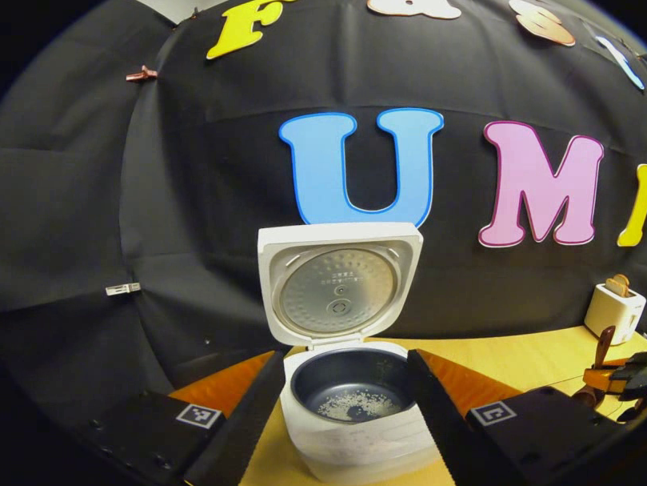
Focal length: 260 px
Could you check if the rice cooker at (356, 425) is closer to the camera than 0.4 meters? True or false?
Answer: true
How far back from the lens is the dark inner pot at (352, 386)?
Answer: 0.428 meters
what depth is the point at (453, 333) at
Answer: 0.583 meters
